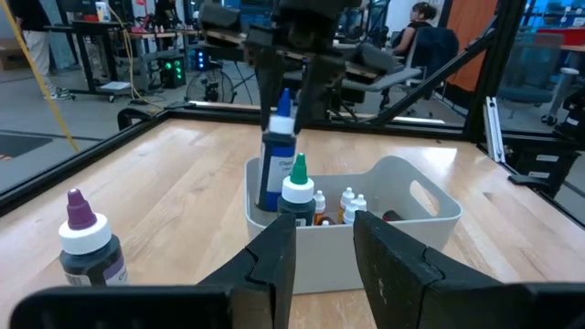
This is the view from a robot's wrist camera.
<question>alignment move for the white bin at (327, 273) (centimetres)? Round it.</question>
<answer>You'd go 2 cm to the right and 11 cm down.</answer>
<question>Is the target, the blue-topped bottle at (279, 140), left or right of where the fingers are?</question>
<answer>Left, no doubt.</answer>
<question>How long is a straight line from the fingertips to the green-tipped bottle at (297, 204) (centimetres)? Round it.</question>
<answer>My estimate: 13 cm.</answer>
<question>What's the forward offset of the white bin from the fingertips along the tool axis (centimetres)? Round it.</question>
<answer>The white bin is 11 cm ahead.</answer>
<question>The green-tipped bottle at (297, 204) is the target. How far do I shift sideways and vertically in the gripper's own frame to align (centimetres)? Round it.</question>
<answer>To line the gripper up with the green-tipped bottle at (297, 204) in its own frame, it should move 1 cm to the left and 6 cm down.</answer>
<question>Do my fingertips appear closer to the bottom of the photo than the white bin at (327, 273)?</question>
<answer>No.</answer>
